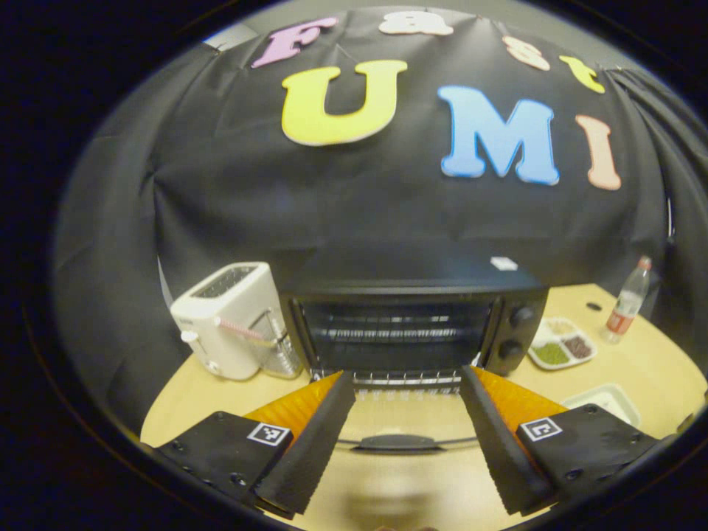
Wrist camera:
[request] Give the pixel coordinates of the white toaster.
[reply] column 226, row 321
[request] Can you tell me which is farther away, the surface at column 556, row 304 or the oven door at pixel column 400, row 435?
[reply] surface at column 556, row 304
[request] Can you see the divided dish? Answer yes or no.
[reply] yes
